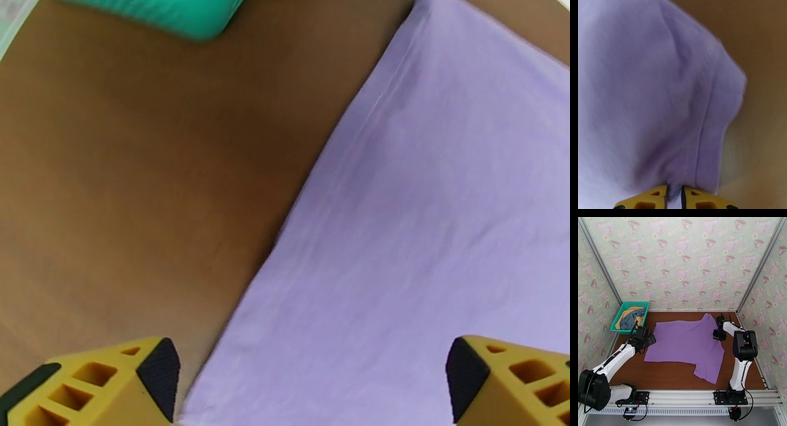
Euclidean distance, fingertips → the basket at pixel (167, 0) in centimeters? 13.8 centimeters
